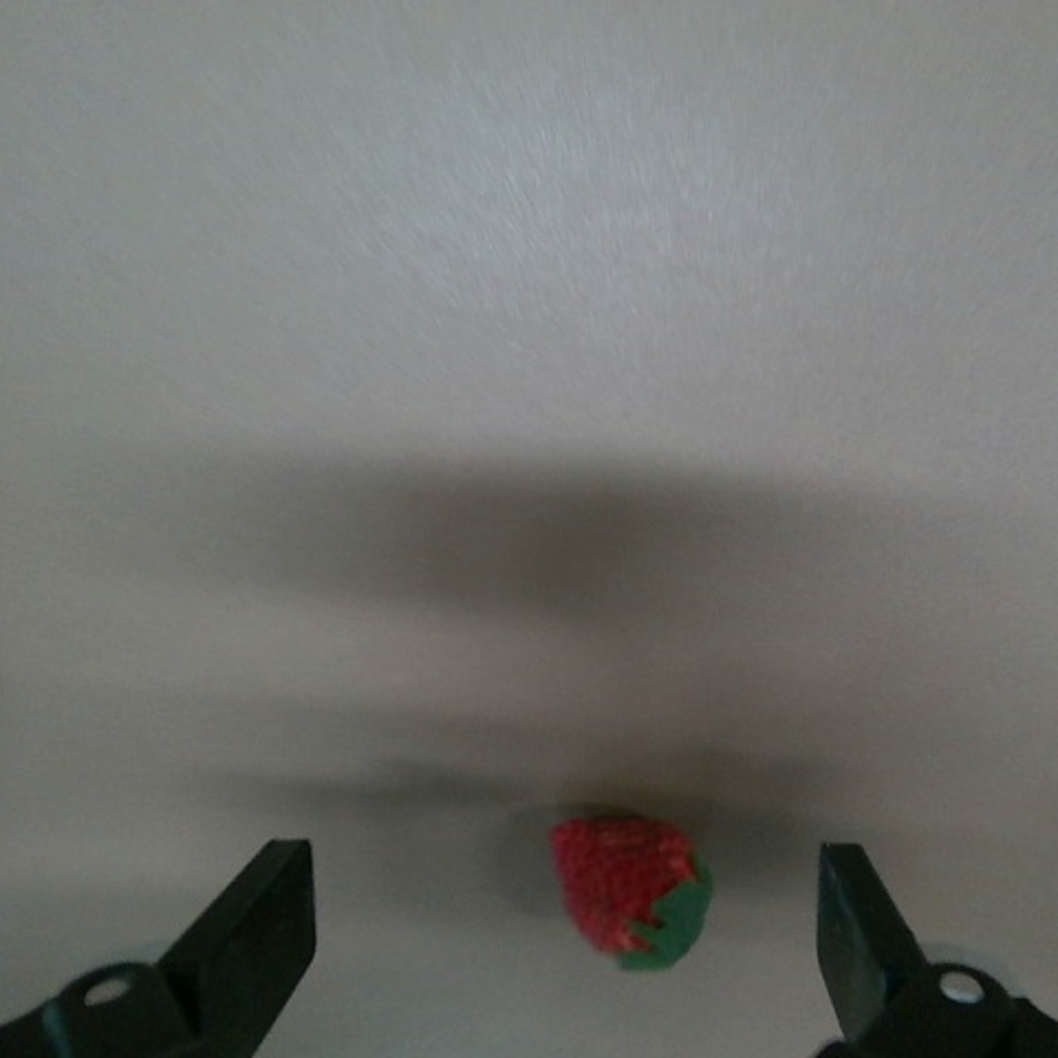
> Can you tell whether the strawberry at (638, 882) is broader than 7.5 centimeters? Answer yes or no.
No.
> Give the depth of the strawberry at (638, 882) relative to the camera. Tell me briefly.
From the lens, the strawberry at (638, 882) is about 18.3 centimeters away.
